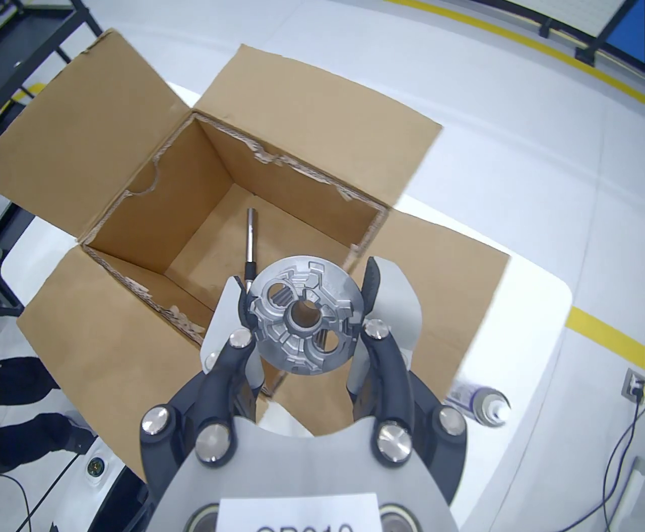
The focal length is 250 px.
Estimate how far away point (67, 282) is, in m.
0.277
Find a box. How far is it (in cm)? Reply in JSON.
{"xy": [153, 183], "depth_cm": 34.1}
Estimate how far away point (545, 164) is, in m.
1.154
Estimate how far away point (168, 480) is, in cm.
6.2
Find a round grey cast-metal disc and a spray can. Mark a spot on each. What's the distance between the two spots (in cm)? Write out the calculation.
Round grey cast-metal disc: pixel (323, 296), depth ≈ 11.7 cm
Spray can: pixel (485, 405), depth ≈ 27.2 cm
Gap in the image plane ≈ 23.8 cm
Depth gap = 27.2 - 11.7 = 15.5 cm
Total distance = sqrt(gap in the image plane^2 + depth gap^2) = sqrt(23.8^2 + 15.5^2) = 28.4 cm
